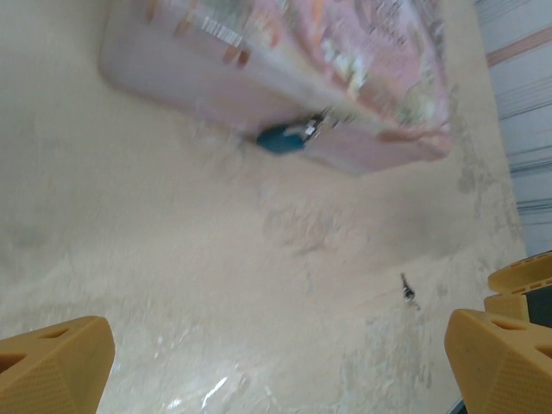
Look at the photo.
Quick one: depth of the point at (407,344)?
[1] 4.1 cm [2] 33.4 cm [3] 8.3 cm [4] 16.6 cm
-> [2] 33.4 cm
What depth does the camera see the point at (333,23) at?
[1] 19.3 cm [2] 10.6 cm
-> [1] 19.3 cm
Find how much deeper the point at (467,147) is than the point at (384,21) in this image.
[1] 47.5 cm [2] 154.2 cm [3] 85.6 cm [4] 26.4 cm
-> [4] 26.4 cm
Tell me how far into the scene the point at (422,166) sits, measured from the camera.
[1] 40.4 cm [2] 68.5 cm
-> [1] 40.4 cm
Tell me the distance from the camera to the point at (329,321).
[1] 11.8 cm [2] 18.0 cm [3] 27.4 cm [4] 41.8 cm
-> [3] 27.4 cm
